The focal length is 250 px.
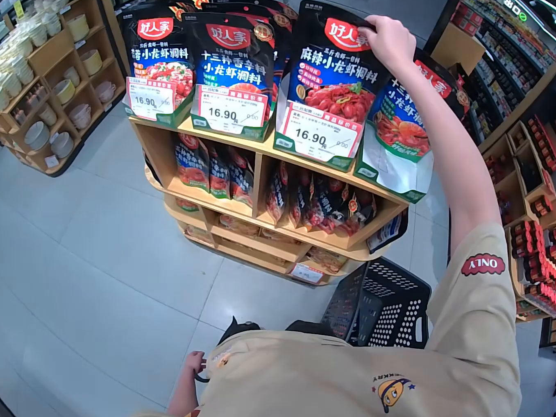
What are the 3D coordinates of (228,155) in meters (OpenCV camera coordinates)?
(-0.145, -0.159, 0.724)

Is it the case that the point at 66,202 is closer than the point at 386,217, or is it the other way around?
the point at 386,217

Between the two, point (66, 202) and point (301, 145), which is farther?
point (66, 202)

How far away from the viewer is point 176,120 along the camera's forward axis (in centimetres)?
51.6

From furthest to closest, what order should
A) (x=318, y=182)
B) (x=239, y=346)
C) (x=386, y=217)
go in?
1. (x=318, y=182)
2. (x=386, y=217)
3. (x=239, y=346)

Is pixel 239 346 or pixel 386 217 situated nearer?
pixel 239 346

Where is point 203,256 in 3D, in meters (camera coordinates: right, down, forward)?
(-0.444, 0.281, 1.439)

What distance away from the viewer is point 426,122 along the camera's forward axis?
27.4 centimetres

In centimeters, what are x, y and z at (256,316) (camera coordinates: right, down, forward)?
(-12.0, 62.9, 137.7)

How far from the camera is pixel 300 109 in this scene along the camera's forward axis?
1.474 feet

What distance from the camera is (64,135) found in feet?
5.222

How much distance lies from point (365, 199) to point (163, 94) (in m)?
0.564

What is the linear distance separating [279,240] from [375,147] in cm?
68.0

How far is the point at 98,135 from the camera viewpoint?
1801 mm

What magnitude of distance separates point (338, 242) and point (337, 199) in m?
0.209

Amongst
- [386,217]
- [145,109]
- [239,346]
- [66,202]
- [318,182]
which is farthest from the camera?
[66,202]

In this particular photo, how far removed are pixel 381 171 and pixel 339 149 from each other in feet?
0.423

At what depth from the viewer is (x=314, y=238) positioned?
0.871m

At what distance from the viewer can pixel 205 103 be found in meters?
0.478

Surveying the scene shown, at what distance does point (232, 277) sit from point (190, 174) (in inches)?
31.87

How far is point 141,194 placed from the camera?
1.398m

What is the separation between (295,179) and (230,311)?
966 mm

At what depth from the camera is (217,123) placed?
0.506 m
